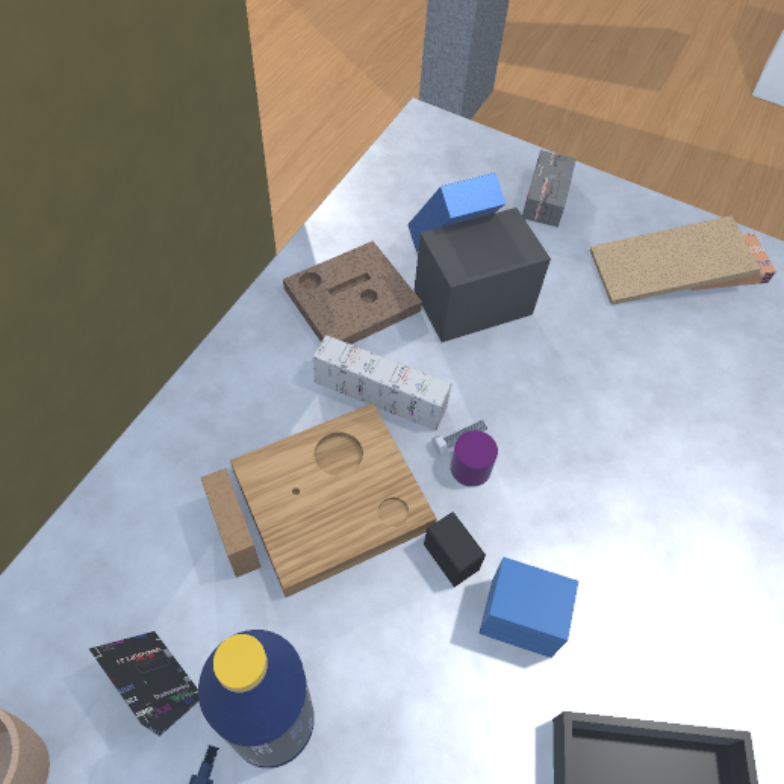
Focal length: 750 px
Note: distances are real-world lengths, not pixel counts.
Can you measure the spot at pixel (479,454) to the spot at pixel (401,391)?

About 99 millimeters.

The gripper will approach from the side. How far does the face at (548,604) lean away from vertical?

About 90 deg.

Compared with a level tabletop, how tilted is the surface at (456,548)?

About 1 deg.

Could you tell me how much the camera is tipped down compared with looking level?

About 58 deg.

